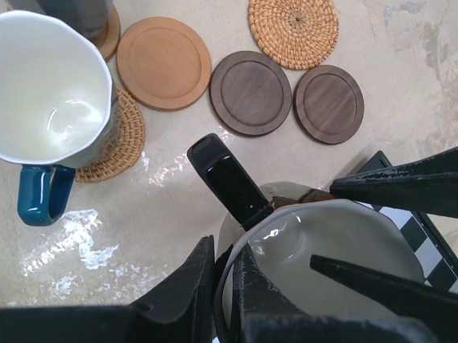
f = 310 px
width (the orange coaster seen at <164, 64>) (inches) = 3.5
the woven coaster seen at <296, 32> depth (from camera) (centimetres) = 34.1
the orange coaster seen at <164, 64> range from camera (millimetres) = 300
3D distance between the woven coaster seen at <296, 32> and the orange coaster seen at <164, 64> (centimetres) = 15.0
